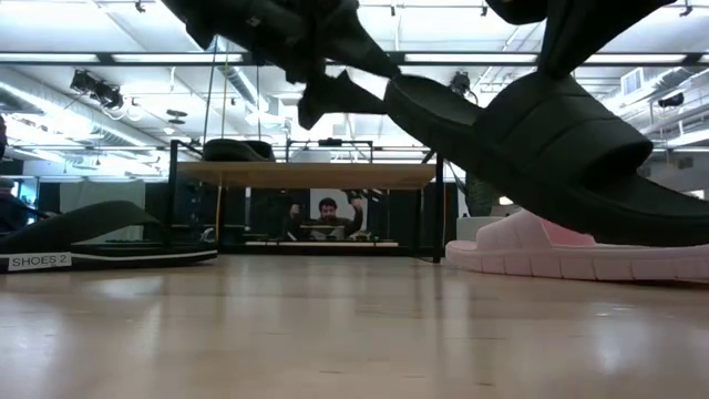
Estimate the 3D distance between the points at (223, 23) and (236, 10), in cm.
2.1
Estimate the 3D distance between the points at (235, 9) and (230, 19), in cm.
1.0
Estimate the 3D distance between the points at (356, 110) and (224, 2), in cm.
15.9
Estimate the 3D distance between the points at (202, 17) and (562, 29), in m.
0.32
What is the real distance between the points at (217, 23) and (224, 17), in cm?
1.3
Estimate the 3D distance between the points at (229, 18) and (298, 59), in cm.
7.4
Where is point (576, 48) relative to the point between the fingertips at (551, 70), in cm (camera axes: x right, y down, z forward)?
1.1, -1.1, -0.7
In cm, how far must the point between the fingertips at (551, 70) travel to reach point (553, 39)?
1.8
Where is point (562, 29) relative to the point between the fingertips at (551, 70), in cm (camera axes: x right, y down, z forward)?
0.6, -2.5, -0.1
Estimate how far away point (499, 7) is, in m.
0.30
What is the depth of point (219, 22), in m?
0.35
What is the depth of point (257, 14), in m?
0.34
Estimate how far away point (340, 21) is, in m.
0.31
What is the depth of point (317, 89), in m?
0.38
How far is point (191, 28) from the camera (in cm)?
35.2
